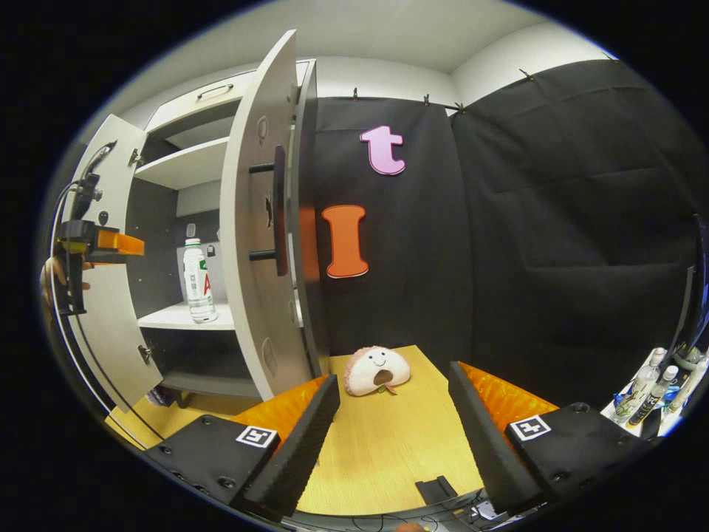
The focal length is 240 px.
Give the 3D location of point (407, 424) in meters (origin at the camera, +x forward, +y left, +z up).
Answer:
(0.464, -0.119, -0.459)

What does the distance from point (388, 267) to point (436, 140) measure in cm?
74.1

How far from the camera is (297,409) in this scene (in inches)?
3.86

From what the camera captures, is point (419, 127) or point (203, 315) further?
point (419, 127)

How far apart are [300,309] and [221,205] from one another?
31.3 centimetres

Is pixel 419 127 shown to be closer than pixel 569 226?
No

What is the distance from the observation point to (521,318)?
72.3 cm

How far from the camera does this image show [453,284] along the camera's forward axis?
946 millimetres

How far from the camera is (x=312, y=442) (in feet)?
0.265

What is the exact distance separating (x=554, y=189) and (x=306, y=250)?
854 mm

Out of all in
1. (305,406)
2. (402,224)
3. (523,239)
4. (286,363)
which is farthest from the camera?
(402,224)

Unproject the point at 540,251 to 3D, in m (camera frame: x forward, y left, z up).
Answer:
(0.659, -0.665, 0.065)

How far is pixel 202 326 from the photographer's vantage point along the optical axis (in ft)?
1.396

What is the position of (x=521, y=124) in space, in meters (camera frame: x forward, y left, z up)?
(0.631, -0.669, 0.695)

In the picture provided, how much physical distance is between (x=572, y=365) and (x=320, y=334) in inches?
34.22

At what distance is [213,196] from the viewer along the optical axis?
0.685 meters

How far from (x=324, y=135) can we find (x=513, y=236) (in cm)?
92.5

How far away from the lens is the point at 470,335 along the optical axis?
0.952 metres

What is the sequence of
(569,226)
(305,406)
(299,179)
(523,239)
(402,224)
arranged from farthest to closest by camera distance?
(402,224)
(523,239)
(569,226)
(299,179)
(305,406)

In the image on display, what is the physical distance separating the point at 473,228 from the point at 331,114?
89.1 cm

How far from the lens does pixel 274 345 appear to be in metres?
0.268

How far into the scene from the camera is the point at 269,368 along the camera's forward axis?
0.230 m

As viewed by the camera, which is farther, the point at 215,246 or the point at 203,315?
the point at 215,246
